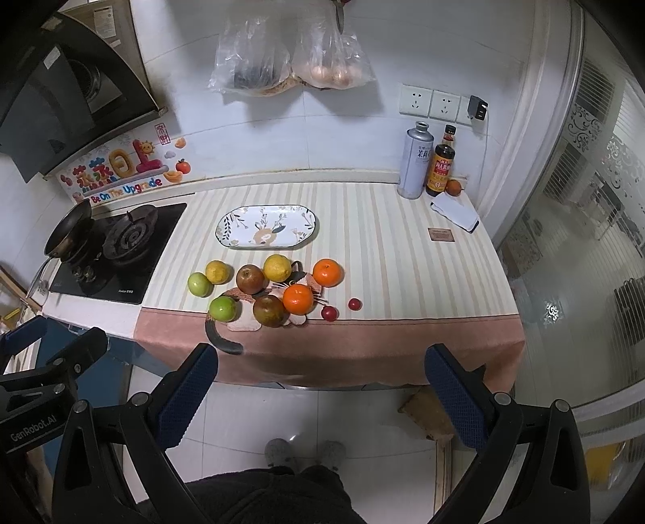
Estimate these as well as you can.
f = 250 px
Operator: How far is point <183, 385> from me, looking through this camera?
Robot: I'd estimate 81 mm.
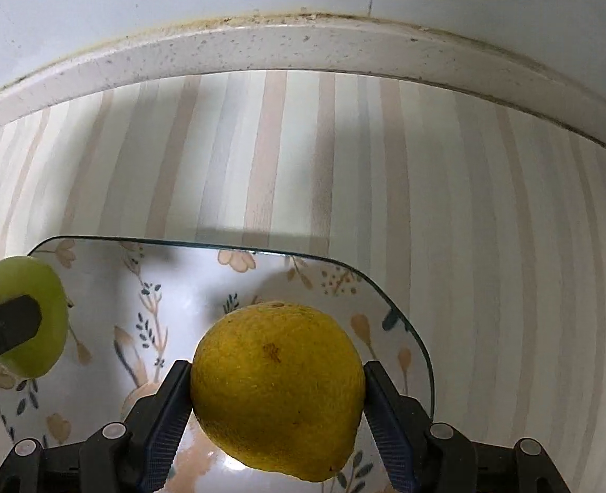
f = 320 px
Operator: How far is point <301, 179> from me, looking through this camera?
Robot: I'd estimate 192 mm.
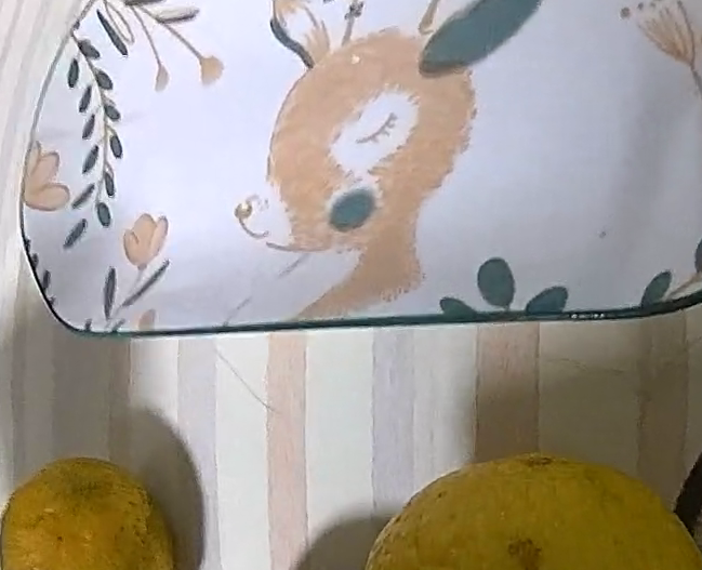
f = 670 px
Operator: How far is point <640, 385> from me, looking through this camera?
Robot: I'd estimate 132 mm.
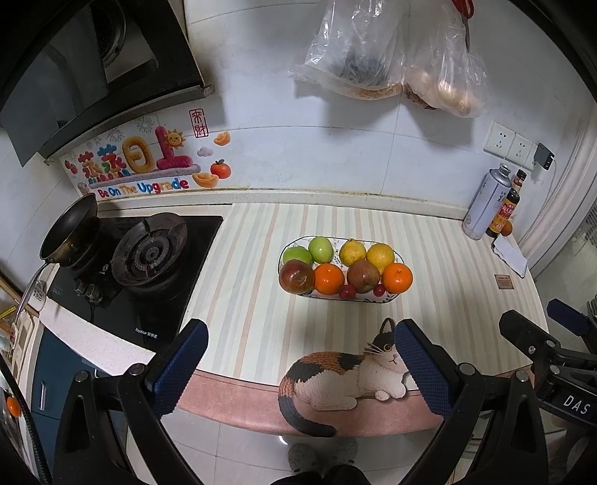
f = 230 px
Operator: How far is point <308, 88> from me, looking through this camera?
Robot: I'd estimate 391 mm.
